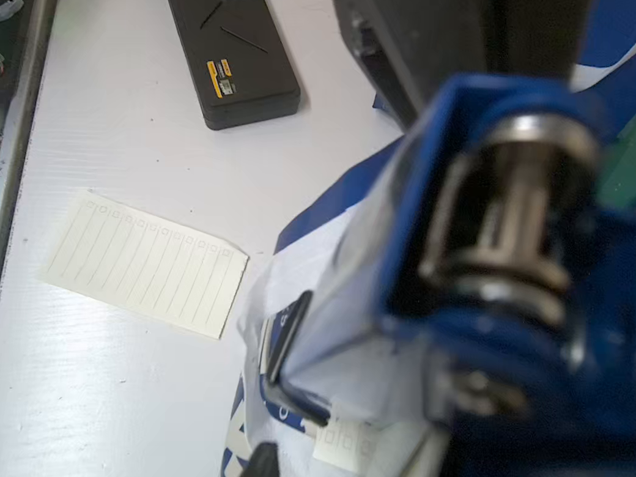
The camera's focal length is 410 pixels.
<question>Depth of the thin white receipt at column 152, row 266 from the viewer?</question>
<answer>323 millimeters, roughly.</answer>
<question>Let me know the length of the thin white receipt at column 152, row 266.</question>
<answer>144 millimeters end to end.</answer>
